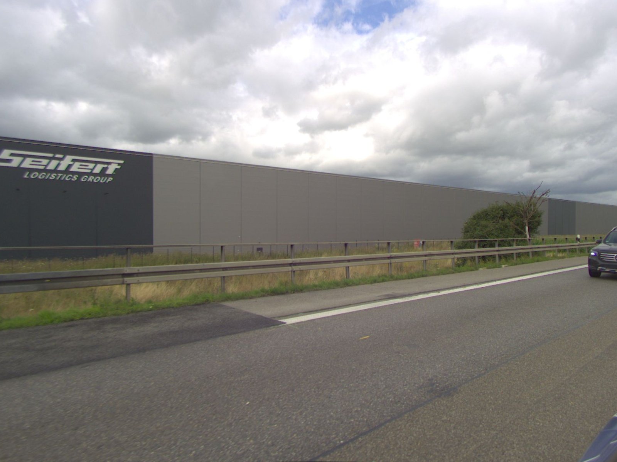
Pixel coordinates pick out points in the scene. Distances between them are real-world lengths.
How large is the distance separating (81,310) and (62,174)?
131 ft

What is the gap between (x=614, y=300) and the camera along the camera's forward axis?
811 cm

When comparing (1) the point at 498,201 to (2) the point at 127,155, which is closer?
(1) the point at 498,201

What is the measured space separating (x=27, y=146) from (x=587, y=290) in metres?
59.3

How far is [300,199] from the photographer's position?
74610 mm

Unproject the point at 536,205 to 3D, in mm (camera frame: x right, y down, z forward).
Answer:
(15895, -1742, 26193)

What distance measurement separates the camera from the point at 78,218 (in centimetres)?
5264

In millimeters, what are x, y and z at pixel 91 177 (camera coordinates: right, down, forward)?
(-29777, -7077, 53409)

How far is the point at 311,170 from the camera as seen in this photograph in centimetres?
7614

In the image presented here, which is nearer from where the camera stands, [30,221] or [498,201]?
[498,201]

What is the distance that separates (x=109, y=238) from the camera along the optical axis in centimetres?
5494

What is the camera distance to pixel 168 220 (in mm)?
59749

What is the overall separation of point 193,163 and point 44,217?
21252 mm

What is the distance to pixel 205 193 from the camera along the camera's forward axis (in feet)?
207

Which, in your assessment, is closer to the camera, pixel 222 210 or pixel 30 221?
pixel 30 221

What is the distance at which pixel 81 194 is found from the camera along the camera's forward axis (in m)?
52.8

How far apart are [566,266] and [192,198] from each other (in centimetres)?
5528

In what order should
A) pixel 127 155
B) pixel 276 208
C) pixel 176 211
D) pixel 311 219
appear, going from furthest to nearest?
pixel 311 219 > pixel 276 208 > pixel 176 211 > pixel 127 155

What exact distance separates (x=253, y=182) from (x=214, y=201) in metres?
8.08

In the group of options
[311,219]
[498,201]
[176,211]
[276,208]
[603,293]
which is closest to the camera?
[603,293]

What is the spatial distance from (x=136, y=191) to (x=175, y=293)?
3858 cm

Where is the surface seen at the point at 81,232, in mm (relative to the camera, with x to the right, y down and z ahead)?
(-30829, 206, 52888)

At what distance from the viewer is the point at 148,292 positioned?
2363cm
